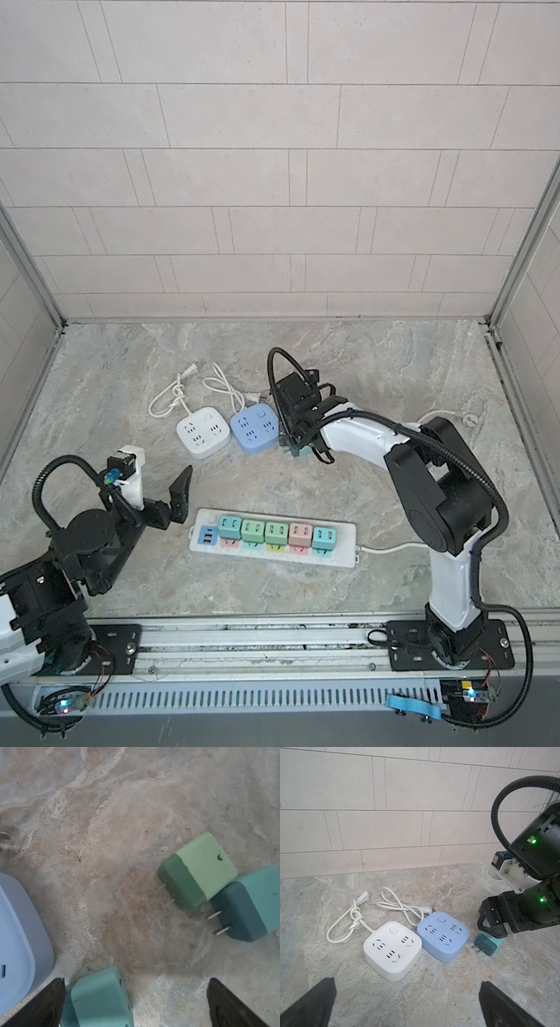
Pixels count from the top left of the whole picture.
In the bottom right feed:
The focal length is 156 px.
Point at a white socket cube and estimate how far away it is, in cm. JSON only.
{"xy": [392, 949], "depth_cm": 29.8}
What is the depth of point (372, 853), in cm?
60.4
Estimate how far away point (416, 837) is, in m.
0.619
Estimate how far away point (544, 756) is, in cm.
57.8
